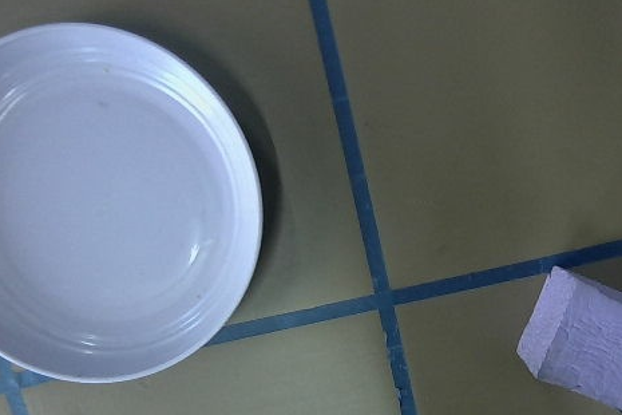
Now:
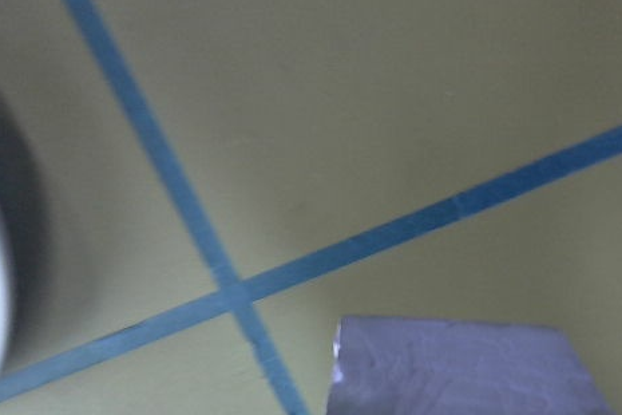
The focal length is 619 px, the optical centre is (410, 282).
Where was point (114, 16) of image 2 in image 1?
[356, 114]
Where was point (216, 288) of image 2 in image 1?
[372, 292]
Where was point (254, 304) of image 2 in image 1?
[395, 307]
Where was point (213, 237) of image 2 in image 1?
[379, 258]
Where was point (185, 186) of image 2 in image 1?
[370, 223]
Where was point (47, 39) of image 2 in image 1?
[311, 119]
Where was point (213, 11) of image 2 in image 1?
[417, 122]
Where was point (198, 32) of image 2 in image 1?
[405, 133]
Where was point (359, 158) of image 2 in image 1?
[484, 225]
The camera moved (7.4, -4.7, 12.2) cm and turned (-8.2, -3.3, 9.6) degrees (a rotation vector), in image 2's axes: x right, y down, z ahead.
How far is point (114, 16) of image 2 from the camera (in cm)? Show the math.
Match in image 1: (356, 114)
Lens distortion: small
Corrected for the turn = (356, 114) rotated by (8.2, 3.3, -9.6) degrees = (354, 25)
Disparity in x = 354 - 114 = 240 px
Pixels from centre = 354 - 410 = -56 px
Depth = (focal length * move right - pixels from centre * move ahead) / disparity = (619 * 7.4 - (-56) * 12.2) / 240 = (4580.6 - (-683.2)) / 240 = 5263.8 / 240 = 21.9 cm
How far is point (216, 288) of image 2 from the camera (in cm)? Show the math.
Match in image 1: (372, 292)
Lens distortion: small
Corrected for the turn = (372, 292) rotated by (8.2, 3.3, -9.6) degrees = (402, 207)
Disparity in x = 402 - 216 = 186 px
Pixels from centre = 402 - 410 = -8 px
Depth = (focal length * move right - pixels from centre * move ahead) / disparity = (619 * 7.4 - (-8) * 12.2) / 186 = (4580.6 - (-97.6)) / 186 = 4678.2 / 186 = 25.2 cm
